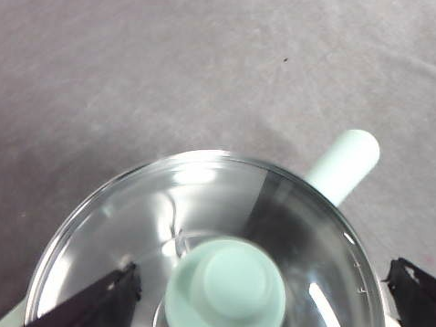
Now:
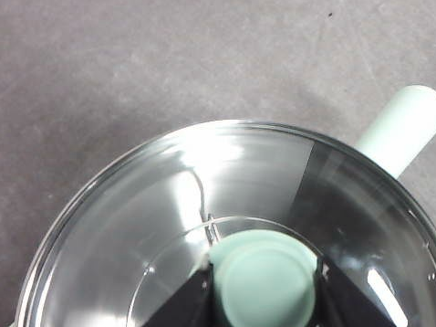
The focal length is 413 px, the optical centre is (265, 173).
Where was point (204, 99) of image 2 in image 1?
[172, 129]
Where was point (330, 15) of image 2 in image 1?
[285, 60]
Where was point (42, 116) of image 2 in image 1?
[18, 139]
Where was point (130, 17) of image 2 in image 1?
[105, 53]
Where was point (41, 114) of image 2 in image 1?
[17, 138]
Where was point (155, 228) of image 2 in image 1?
[134, 237]
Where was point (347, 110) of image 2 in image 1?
[299, 143]
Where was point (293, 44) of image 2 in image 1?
[252, 84]
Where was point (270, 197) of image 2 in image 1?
[231, 213]
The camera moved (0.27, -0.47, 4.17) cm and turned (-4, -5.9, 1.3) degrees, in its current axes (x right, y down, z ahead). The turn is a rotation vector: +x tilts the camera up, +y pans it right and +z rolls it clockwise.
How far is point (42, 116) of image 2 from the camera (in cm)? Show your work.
In image 1: (18, 139)
Lens distortion: small
With the camera's turn undone = (18, 139) rotated by (4, 5.9, -1.3) degrees = (70, 117)
Parallax in x = 70 − 42 = 28 px
Pixels from centre = 70 − 265 = -195 px
Depth = (focal length × move right − pixels from centre × move ahead) / parallax = (413 × 0.27 − (-195) × 4.17) / 28 = (111.51 − (-813.15)) / 28 = 924.66 / 28 = 33.0 cm
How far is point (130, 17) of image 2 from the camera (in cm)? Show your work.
In image 1: (105, 53)
Lens distortion: small
With the camera's turn undone = (105, 53) rotated by (4, 5.9, -1.3) degrees = (146, 29)
Parallax in x = 146 − 130 = 16 px
Pixels from centre = 146 − 265 = -119 px
Depth = (focal length × move right − pixels from centre × move ahead) / parallax = (413 × 0.27 − (-119) × 4.17) / 16 = (111.51 − (-496.23)) / 16 = 607.74 / 16 = 38.0 cm
